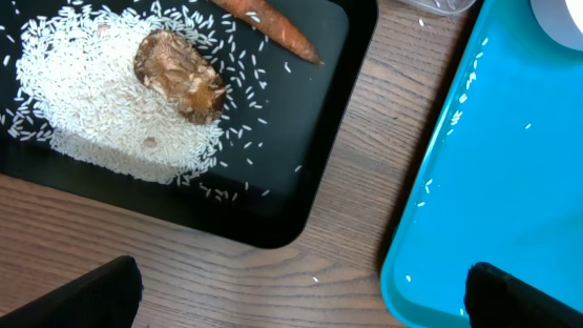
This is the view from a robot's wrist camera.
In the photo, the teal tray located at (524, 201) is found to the right of the gripper.
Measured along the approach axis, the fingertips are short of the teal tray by 16.5 cm.
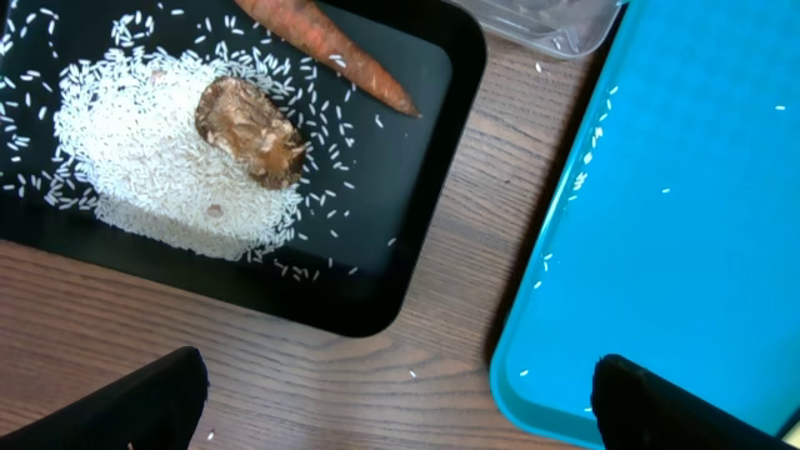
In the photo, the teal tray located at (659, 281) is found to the right of the gripper.
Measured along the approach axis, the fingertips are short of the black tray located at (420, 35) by 19.3 cm.
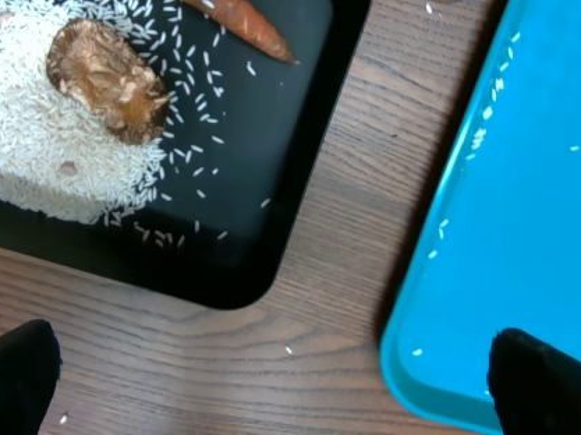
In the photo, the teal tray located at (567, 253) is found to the right of the gripper.
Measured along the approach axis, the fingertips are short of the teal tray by 16.5 cm.
